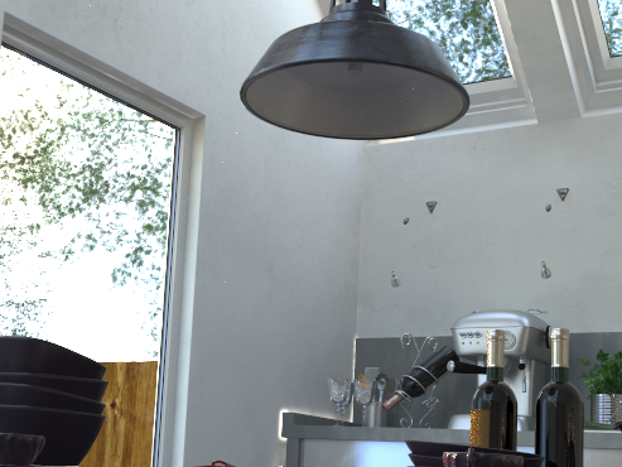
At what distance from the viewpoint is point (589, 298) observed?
4.37 metres

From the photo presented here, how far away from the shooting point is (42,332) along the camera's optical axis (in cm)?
336

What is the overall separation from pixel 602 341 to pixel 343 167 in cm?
135

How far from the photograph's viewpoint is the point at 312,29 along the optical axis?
197cm

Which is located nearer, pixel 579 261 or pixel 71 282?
pixel 71 282

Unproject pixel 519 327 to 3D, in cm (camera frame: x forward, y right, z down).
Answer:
(408, 76, 35)

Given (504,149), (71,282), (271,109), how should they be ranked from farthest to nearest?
(504,149)
(71,282)
(271,109)

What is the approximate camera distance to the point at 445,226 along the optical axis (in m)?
4.77

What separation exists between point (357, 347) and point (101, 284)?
1566mm

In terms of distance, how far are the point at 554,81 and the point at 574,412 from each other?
2661 millimetres

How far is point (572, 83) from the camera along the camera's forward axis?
450 cm

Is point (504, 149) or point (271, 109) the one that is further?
point (504, 149)

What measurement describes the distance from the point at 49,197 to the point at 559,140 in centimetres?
218

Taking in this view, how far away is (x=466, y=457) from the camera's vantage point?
3.58ft

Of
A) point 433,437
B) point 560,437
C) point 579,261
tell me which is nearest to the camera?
point 560,437

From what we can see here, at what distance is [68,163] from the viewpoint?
353cm

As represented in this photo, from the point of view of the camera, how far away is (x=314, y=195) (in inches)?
184

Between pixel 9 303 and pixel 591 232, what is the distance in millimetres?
2335

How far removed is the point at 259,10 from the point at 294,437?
1681 mm

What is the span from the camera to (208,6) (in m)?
4.14

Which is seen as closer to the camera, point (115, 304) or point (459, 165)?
point (115, 304)

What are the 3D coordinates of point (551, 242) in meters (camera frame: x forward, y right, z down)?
(4.50, 0.97, 0.04)

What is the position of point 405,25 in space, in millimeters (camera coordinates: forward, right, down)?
(4852, 411, -886)
